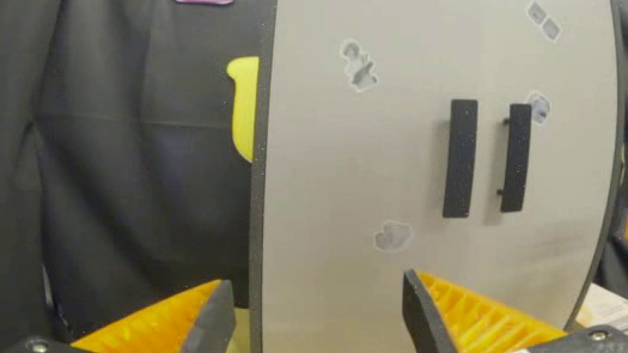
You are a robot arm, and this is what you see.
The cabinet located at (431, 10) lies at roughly 0.38 m from the camera.
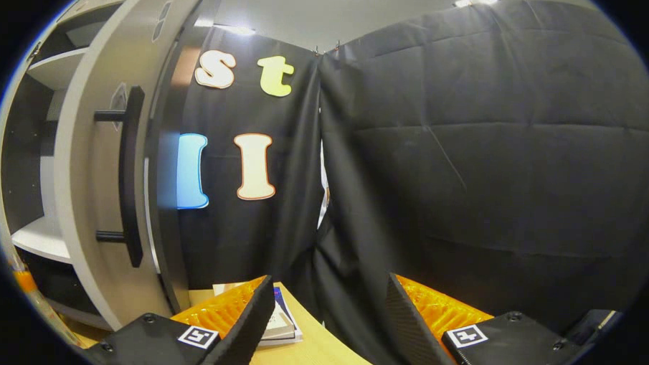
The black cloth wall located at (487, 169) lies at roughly 0.50 m from the camera.
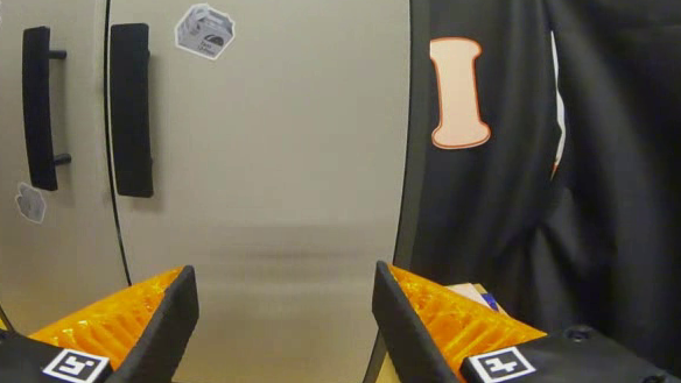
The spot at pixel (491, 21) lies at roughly 0.89 m from the camera.
